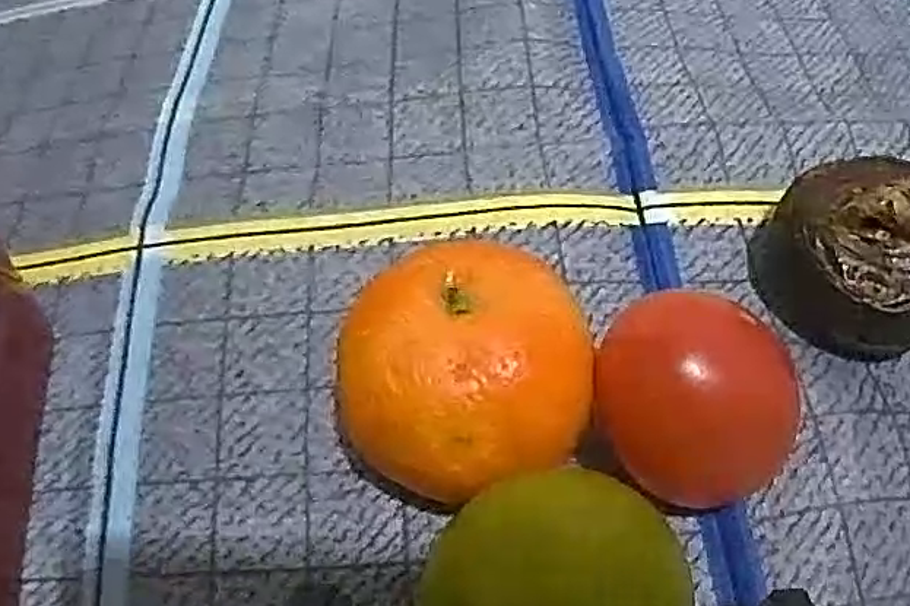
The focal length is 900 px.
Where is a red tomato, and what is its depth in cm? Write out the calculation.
Pixel: (696, 387)
Edges: (698, 292), (698, 508)
Size in the image = 508 - 292 = 216 px
Physical size: about 3.2 cm
Distance = focal length * physical size / size in the image = 900 * 3.2 / 216 = 13.3 cm
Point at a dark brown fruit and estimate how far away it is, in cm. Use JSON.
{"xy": [858, 262], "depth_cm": 15.1}
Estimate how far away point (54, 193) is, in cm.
18.1
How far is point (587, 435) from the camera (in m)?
0.145
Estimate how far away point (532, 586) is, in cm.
10.3
